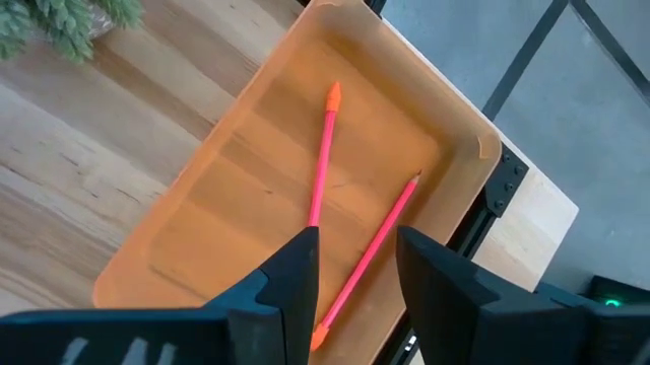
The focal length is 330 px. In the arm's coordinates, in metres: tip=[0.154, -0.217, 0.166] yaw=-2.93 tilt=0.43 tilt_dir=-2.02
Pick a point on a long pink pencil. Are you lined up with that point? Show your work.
Long pink pencil: at (323, 325)
Where the gripper would land: (286, 198)
Error right in the image ≈ 0.033 m
Error up in the image ≈ -0.117 m
Image right, in the arm's axes = (cos(yaw), sin(yaw)) = (cos(-2.93), sin(-2.93)) = (-0.978, -0.210)
Image up, in the arm's axes = (-sin(yaw), cos(yaw)) = (0.210, -0.978)
Move = error right · image right + error up · image up = 0.033 · (-0.978, -0.210) + (-0.117) · (0.210, -0.978) = (-0.057, 0.107) m
Target = tip + move = (0.154, -0.217) + (-0.057, 0.107) = (0.097, -0.110) m
Length of the move = √((-0.057)² + 0.107²) = 0.121 m
Lined up (within 0.02 m)? 0.121 ≥ 0.02, so no
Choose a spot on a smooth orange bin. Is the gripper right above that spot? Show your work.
Smooth orange bin: at (231, 211)
Where the gripper would land: (286, 198)
Error right in the image ≈ -0.046 m
Error up in the image ≈ -0.011 m
Image right, in the arm's axes = (cos(yaw), sin(yaw)) = (cos(-2.93), sin(-2.93)) = (-0.978, -0.210)
Image up, in the arm's axes = (-sin(yaw), cos(yaw)) = (0.210, -0.978)
Move = error right · image right + error up · image up = -0.046 · (-0.978, -0.210) + (-0.011) · (0.210, -0.978) = (0.043, 0.020) m
Target = tip + move = (0.154, -0.217) + (0.043, 0.020) = (0.197, -0.197) m
Length of the move = √(0.043² + 0.020²) = 0.047 m
Lined up (within 0.02 m)? 0.047 ≥ 0.02, so no
